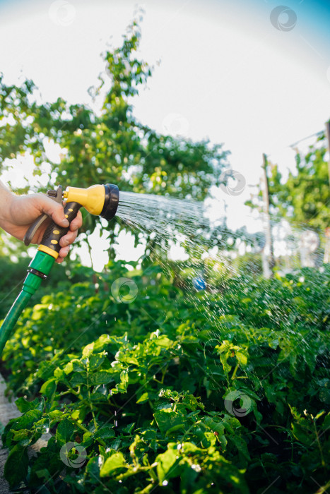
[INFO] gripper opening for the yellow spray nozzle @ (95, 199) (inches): 2.1
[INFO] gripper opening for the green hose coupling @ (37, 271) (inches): 1.4
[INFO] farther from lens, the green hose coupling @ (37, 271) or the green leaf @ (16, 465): green hose coupling
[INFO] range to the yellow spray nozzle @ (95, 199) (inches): 26.2
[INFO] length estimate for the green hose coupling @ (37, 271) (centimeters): 7.2
